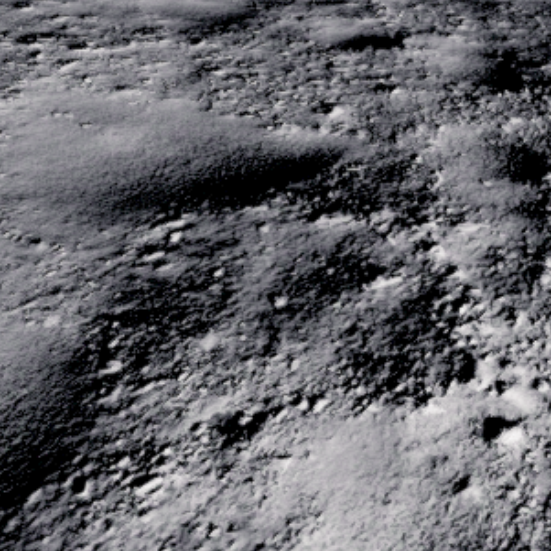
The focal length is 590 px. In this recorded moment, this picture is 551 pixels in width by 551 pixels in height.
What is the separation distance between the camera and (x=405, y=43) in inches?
173

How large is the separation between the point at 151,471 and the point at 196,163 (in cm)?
156

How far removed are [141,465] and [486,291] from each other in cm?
127

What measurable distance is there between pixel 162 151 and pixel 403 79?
5.97 feet

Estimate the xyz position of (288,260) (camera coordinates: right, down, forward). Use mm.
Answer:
(52, -54, 2102)

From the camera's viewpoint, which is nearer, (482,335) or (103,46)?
(482,335)

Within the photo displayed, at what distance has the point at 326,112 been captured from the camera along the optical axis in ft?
10.5

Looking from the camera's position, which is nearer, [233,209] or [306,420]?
[306,420]

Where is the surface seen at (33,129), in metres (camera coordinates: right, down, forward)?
(-1.13, -0.69, 2.83)

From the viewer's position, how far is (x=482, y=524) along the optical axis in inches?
53.4

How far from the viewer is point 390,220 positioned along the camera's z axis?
2352 mm

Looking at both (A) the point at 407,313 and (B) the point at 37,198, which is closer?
(A) the point at 407,313

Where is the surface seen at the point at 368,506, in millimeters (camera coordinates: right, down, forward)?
(223, 542, 1378)

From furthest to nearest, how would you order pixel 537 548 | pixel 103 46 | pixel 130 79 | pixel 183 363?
1. pixel 103 46
2. pixel 130 79
3. pixel 183 363
4. pixel 537 548

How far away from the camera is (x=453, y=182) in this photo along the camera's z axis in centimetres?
265

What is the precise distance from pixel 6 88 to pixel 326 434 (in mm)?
2679

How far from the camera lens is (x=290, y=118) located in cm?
312

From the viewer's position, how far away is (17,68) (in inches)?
135

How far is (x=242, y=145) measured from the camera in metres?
2.82

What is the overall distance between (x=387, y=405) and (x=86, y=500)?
2.58 ft

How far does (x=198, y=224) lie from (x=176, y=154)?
592mm

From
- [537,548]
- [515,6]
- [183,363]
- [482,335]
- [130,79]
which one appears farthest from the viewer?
[515,6]

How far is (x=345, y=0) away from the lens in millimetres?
5350
